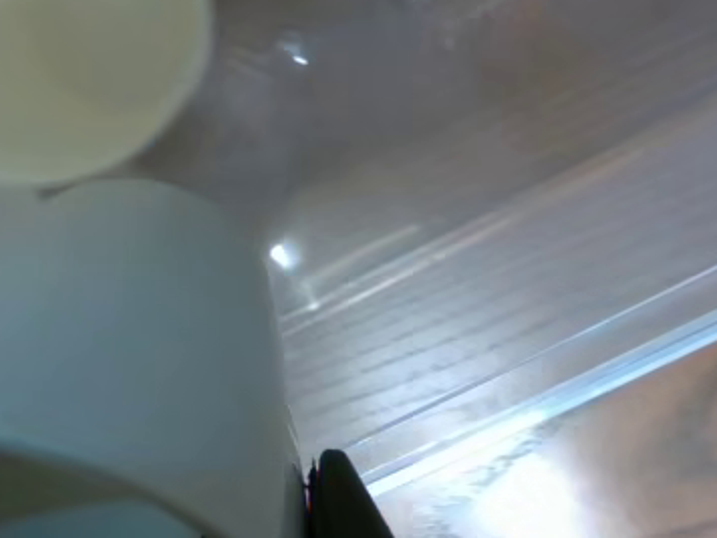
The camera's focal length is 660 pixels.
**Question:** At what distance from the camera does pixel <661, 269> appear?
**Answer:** Close to 9.2 in.

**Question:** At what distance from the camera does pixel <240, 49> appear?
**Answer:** Close to 8.0 in.

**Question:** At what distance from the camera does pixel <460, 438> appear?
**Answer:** Close to 9.6 in.

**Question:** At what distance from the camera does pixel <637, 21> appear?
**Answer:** Close to 8.3 in.

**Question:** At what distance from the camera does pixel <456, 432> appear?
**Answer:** Close to 9.5 in.

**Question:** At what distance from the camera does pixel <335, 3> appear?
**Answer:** Close to 8.0 in.

